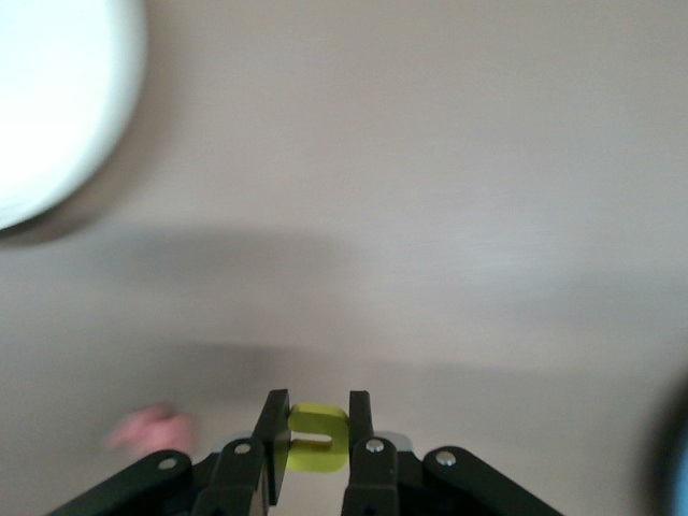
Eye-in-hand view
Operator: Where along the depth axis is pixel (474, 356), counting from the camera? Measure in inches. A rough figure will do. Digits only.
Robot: 10
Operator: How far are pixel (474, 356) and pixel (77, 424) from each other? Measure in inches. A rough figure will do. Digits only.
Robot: 9
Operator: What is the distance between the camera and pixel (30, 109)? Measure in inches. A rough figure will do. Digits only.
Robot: 9
